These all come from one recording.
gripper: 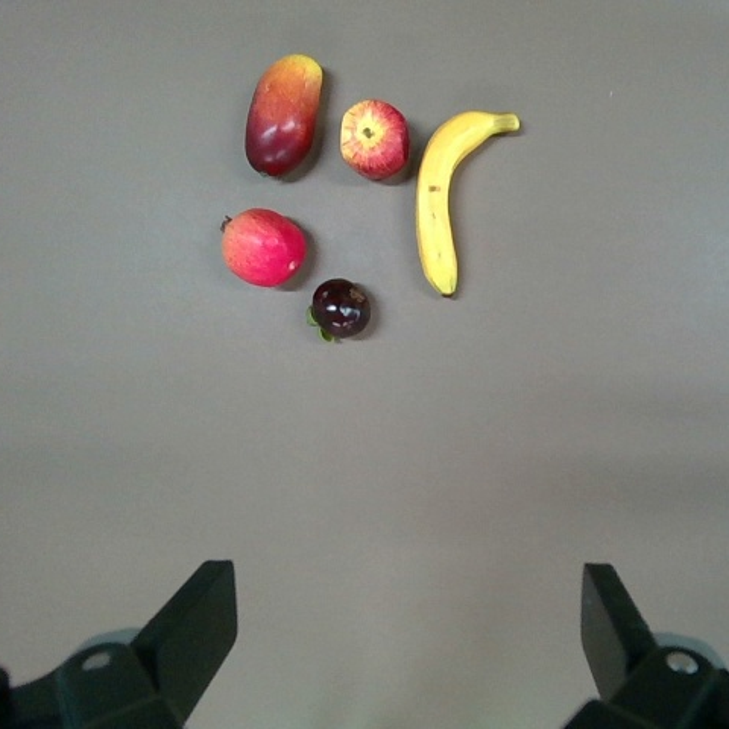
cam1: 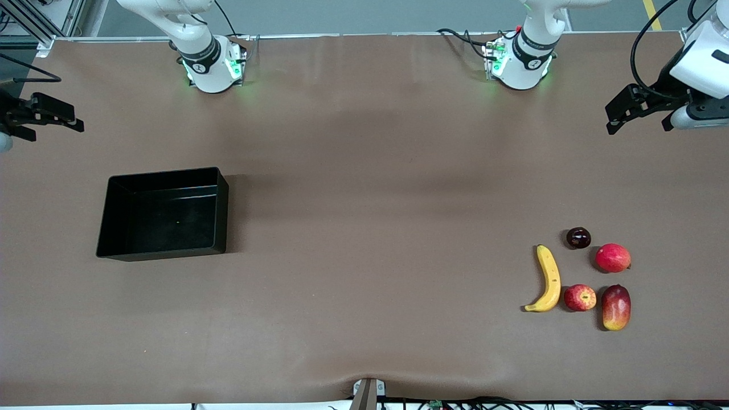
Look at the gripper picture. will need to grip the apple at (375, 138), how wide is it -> about 2.5 inches
